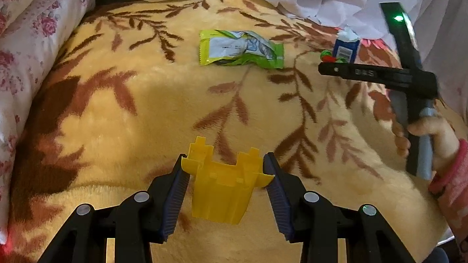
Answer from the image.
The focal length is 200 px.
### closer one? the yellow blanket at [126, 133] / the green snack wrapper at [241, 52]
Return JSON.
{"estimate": "yellow blanket"}

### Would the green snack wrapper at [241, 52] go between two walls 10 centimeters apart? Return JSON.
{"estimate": true}

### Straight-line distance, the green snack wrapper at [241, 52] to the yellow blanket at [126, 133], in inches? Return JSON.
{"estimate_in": 7.3}

